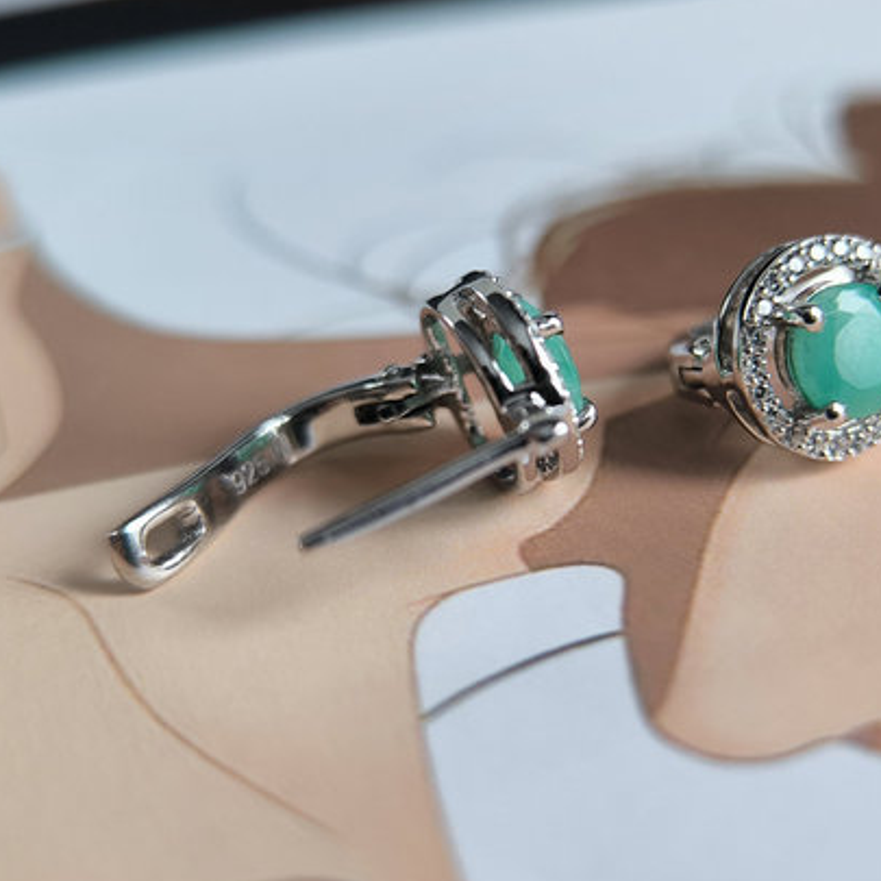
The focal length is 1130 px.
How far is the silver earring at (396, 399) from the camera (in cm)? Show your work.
Opposite edges: (133, 587), (529, 301)
Real size ≈ 2.2 cm
Apparent size = √((529 − 133)² + (587 − 301)²) = 488 px
Distance = focal length × real size / apparent size = 1130 × 2.2 / 488 = 5.1 cm
